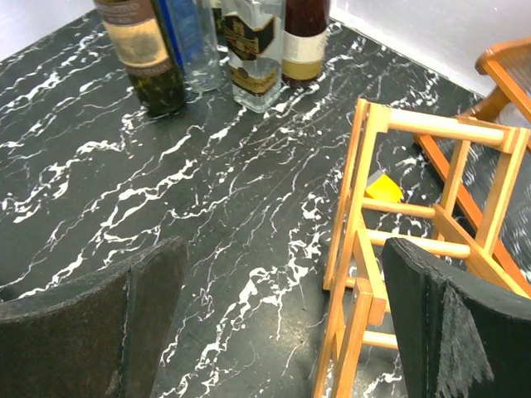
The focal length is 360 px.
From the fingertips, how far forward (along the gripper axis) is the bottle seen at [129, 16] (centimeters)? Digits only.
35.6

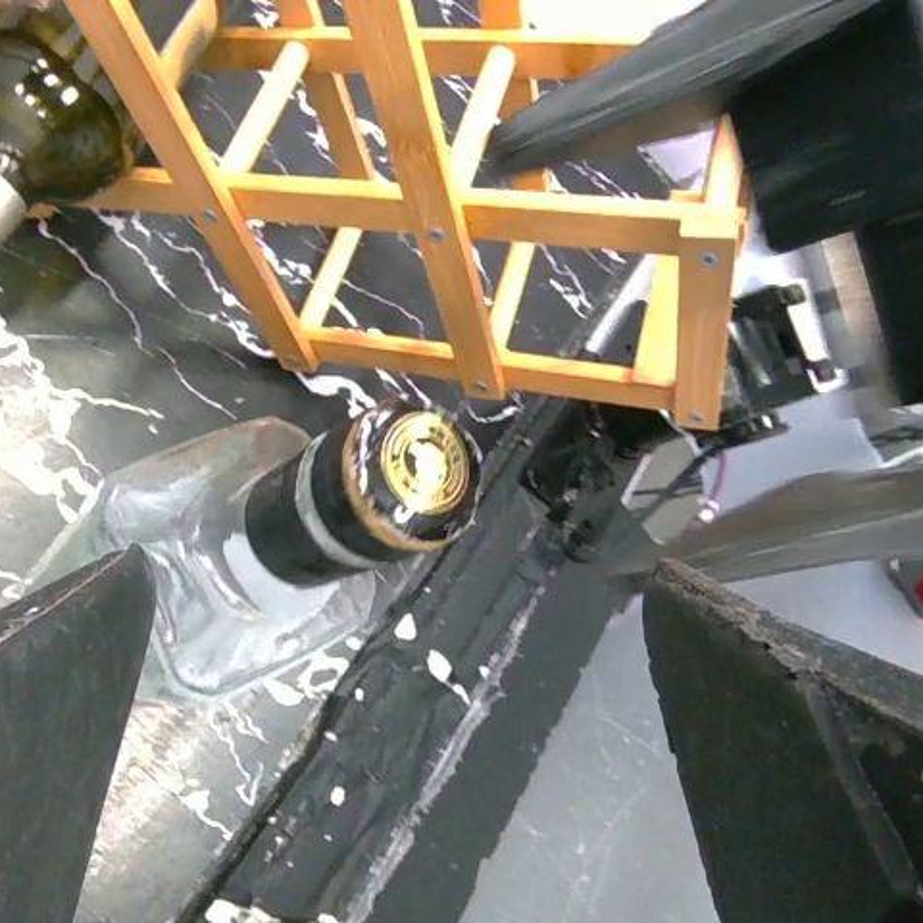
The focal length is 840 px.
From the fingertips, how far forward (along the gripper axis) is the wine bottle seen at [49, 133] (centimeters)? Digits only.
22.4

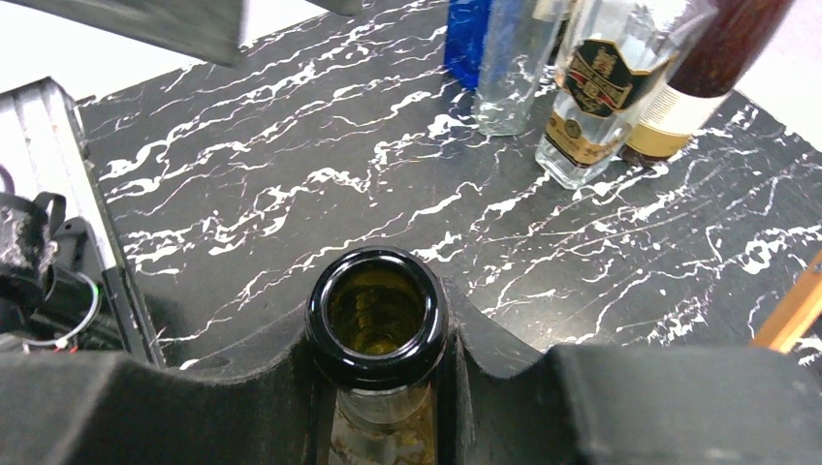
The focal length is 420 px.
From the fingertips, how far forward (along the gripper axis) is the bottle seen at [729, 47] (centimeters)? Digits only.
24.3

